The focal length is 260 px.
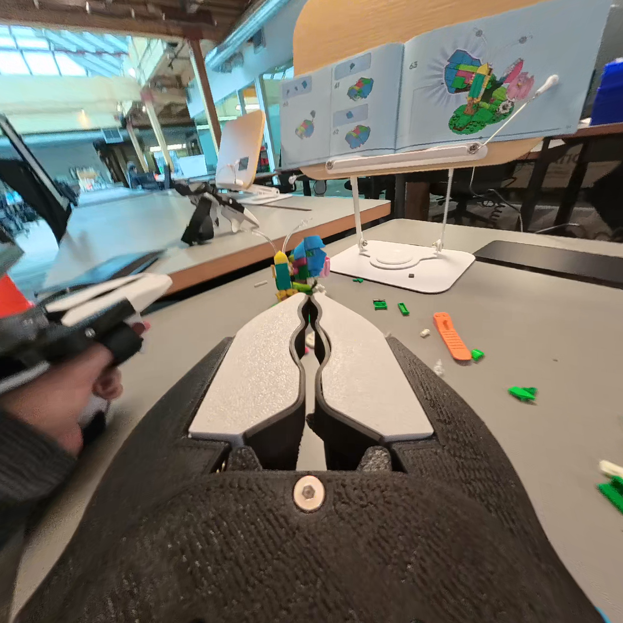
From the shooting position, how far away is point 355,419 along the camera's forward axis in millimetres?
68

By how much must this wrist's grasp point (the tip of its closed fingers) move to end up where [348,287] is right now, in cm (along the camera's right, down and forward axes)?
(6.0, -2.9, 26.7)

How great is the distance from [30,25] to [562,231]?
22.239 feet

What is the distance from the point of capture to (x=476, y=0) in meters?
0.295

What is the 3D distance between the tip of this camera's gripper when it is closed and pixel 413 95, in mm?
359

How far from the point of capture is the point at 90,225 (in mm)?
1043

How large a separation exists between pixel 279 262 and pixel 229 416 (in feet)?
0.905

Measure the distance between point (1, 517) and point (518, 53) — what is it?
592 mm

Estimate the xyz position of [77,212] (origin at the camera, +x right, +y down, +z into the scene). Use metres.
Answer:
(-1.472, -0.622, 1.641)

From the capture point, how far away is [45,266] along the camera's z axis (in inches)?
135.47

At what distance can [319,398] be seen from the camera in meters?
0.074

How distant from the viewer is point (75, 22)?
3874 mm

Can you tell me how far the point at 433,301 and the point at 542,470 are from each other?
0.213 metres

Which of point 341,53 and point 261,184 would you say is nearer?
point 341,53

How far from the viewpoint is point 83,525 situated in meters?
0.049

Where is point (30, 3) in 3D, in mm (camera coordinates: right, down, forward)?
(-3853, -4218, 3578)

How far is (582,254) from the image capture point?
0.401 meters

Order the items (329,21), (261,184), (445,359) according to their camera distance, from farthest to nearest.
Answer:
(261,184) → (329,21) → (445,359)

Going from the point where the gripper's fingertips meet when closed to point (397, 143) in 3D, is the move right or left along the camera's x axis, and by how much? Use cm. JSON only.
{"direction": "right", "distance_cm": 12.1}

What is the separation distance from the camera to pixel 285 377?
80 mm

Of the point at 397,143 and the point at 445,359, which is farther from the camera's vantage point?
the point at 397,143

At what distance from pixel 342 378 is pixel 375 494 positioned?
0.034 meters

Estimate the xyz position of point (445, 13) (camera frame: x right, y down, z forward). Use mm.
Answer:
(158, -353, 310)

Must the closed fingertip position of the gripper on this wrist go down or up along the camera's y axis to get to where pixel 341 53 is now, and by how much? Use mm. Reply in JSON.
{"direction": "up", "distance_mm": 356}

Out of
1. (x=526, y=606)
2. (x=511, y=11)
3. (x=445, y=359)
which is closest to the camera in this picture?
(x=526, y=606)

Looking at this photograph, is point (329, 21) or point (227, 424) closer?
point (227, 424)

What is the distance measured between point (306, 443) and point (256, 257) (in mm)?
383
